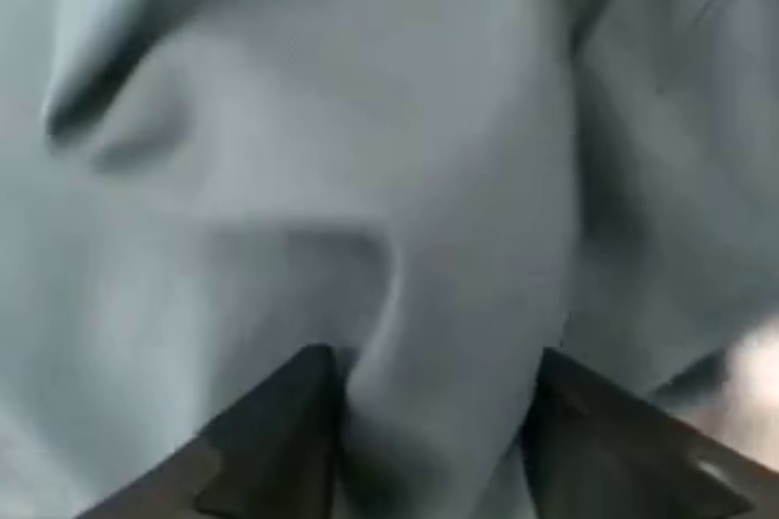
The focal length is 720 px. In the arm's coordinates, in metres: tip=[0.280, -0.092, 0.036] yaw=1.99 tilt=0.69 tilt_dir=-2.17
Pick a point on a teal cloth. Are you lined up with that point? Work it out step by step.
Teal cloth: pixel (305, 184)
Where the gripper would land if lowered straight down: (423, 381)
Gap right in the image ≈ -0.008 m
Gap up in the image ≈ 0.026 m
Image right, in the arm's axes = (cos(yaw), sin(yaw)) = (cos(1.99), sin(1.99)) = (-0.407, 0.913)
Image up, in the arm's axes = (-sin(yaw), cos(yaw)) = (-0.913, -0.407)
Move = gap right × image right + gap up × image up = -0.008 × (-0.407, 0.913) + 0.026 × (-0.913, -0.407) = (-0.020, -0.018) m
Goal = tip + move = (0.280, -0.092) + (-0.020, -0.018) = (0.260, -0.110) m
Distance to move = √((-0.020)² + (-0.018)²) = 0.027 m
Lined up (within 0.02 m)? 0.027 ≥ 0.02, so no
